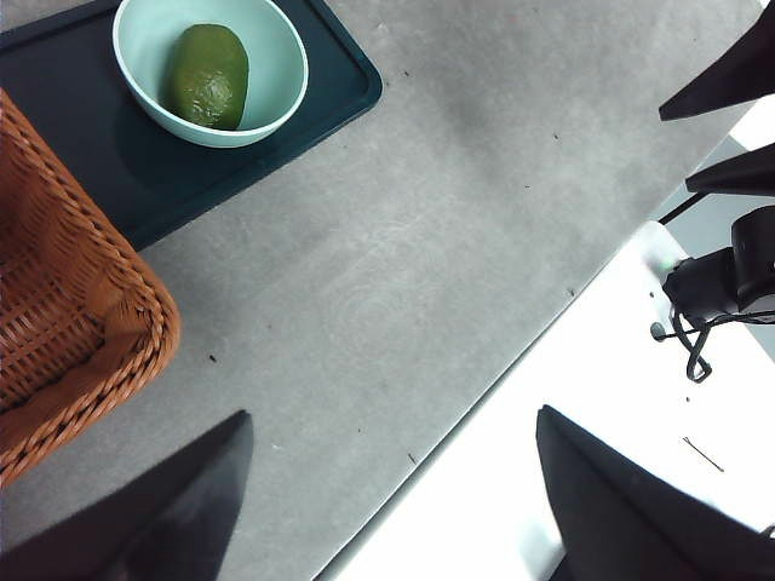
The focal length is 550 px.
What left-right shift would put the TCP in line with the bowl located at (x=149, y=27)?
A) left: 16.8 cm B) right: 16.8 cm
-> A
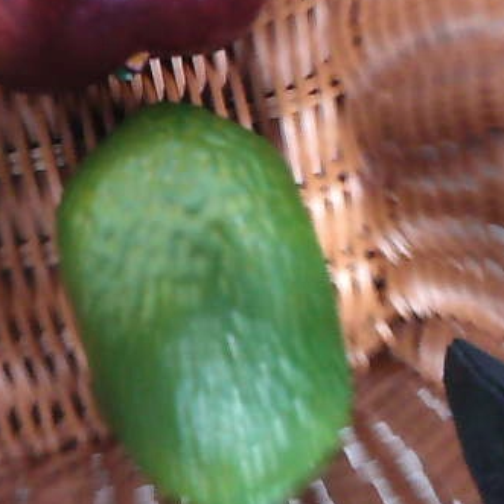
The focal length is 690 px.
What left-right shift would put the TCP in line with the avocado in centimeters?
-> left: 0.3 cm
